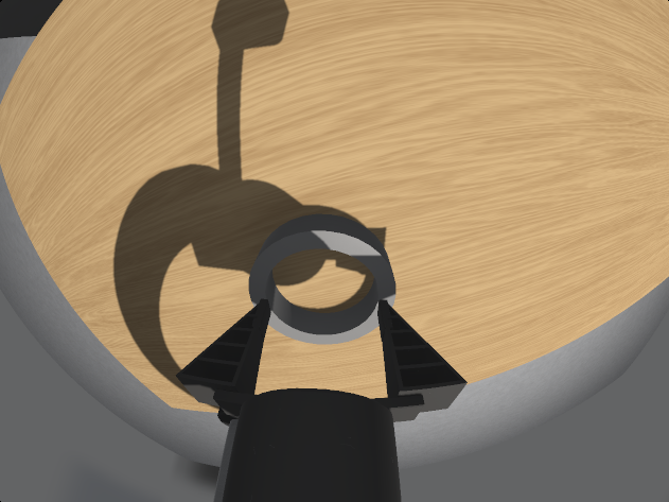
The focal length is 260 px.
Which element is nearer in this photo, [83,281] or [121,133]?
[121,133]

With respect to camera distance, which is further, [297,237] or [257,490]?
[297,237]

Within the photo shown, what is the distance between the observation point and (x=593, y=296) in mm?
211

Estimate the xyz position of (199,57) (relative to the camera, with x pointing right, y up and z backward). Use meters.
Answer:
(-0.081, 0.115, -0.110)

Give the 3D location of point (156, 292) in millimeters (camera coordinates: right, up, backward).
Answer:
(-169, -39, -205)

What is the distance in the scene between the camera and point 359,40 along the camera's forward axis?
0.359 ft

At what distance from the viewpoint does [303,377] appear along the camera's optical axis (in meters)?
0.27

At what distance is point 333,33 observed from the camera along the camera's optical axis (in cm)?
10.7

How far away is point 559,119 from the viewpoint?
120 mm

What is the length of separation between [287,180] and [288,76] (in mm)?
63

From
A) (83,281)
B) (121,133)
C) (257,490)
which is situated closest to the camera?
(257,490)

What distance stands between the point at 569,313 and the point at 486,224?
0.22 m

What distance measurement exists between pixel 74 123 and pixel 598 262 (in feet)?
1.74

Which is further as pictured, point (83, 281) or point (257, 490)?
point (83, 281)

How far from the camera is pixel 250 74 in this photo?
0.12 m

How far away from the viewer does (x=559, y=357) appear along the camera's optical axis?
4.631 ft

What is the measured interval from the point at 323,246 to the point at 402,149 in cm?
7.5

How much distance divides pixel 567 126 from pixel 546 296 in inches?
6.73

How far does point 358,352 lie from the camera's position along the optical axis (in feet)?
0.79

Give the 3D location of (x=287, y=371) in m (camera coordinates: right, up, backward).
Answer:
(-0.051, -0.132, -0.260)

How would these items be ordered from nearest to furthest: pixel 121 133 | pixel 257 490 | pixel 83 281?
pixel 257 490, pixel 121 133, pixel 83 281

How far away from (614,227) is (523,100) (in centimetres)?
19.7

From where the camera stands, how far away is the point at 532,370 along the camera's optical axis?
146.6 cm
